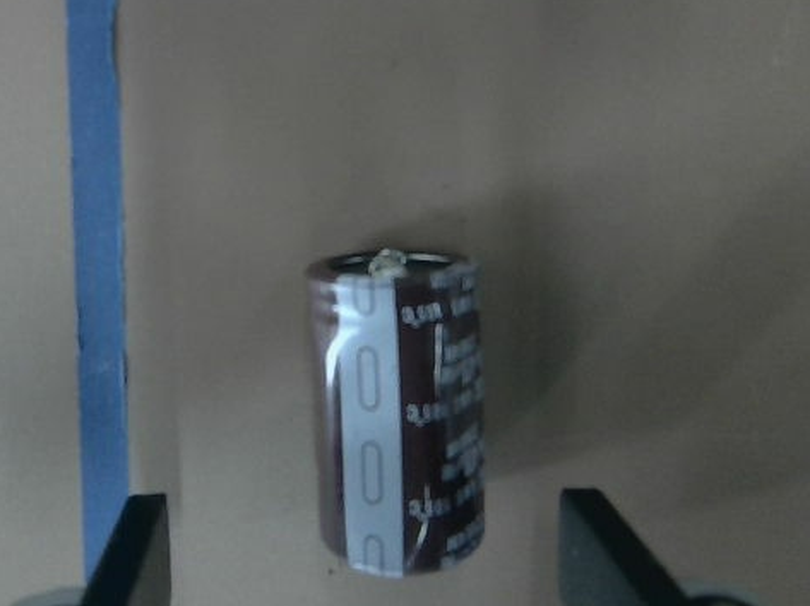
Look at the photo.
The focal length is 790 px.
Judging by the wrist camera, the tool tip reaches alignment with the capacitor by moving up.
Lining my fingers up with the capacitor takes a sideways move of 0.5 cm to the right.
